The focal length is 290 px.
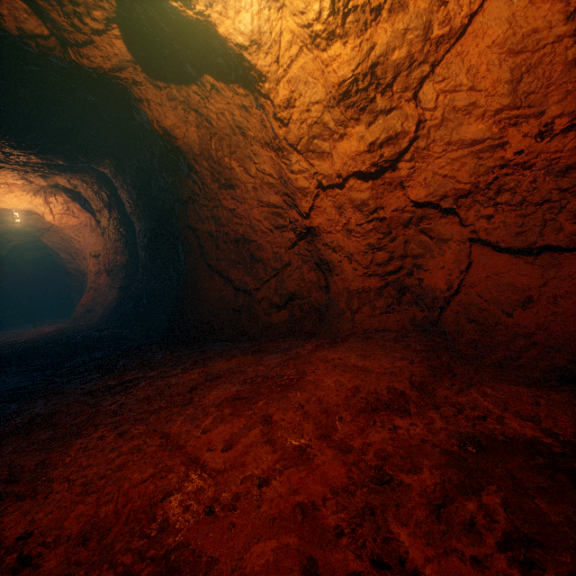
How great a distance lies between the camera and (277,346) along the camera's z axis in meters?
4.32

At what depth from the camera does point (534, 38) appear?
2580 millimetres

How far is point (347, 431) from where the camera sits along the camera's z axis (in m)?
2.12

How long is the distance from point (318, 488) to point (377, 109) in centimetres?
390

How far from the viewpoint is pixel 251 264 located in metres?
5.63

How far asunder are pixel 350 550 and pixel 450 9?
14.4 feet

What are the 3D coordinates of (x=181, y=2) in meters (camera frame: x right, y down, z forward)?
(-1.11, -2.98, 3.00)

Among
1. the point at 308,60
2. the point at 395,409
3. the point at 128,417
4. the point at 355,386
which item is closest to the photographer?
the point at 395,409

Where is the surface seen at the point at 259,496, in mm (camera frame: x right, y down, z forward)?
(-160, 1176, 1626)

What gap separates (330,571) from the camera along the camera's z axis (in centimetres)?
120

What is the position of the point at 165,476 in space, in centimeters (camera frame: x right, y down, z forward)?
(-80, 123, 188)

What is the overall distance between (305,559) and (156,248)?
7573mm

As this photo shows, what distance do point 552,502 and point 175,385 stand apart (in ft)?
10.6

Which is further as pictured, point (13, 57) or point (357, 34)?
point (13, 57)

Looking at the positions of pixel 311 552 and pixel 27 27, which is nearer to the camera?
pixel 311 552

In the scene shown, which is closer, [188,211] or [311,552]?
[311,552]

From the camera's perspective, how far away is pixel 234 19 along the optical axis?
317 centimetres

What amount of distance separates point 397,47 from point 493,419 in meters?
3.74

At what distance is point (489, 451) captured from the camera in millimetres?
1744

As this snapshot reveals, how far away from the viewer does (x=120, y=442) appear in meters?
2.34

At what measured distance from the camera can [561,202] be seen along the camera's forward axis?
9.16 ft

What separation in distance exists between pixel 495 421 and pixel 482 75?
10.6ft

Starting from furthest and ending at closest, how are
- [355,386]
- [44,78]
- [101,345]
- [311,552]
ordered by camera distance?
[101,345] → [44,78] → [355,386] → [311,552]
